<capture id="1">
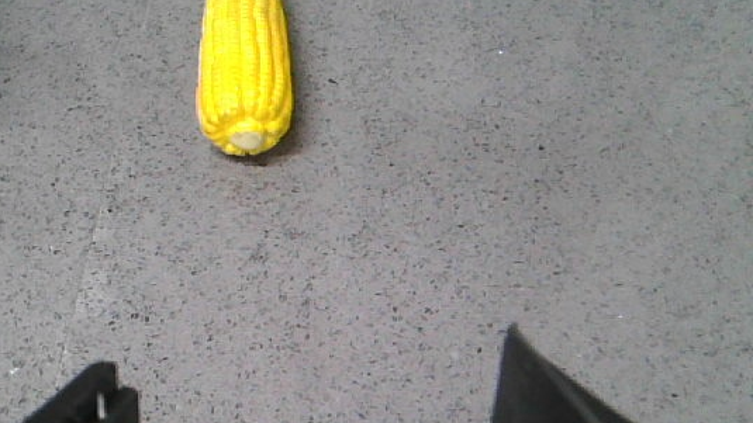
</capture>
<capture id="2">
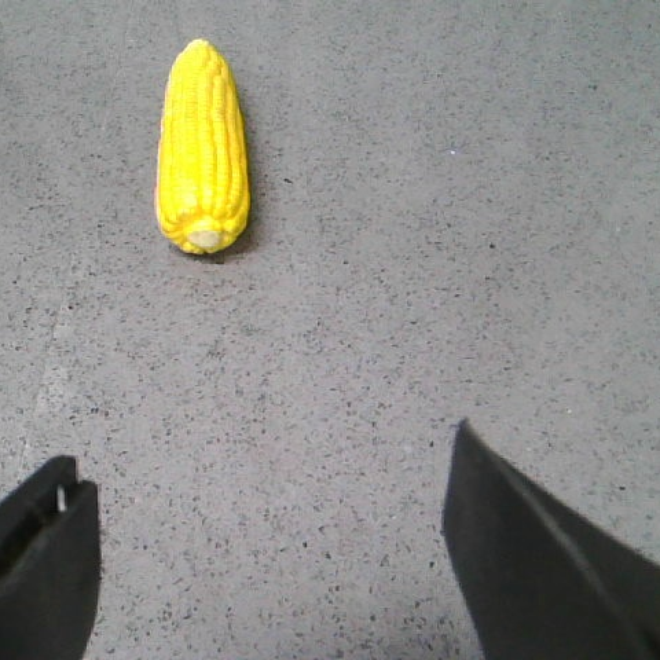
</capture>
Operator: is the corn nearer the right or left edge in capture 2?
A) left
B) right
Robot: A)
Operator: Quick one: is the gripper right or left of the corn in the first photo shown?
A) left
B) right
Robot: B)
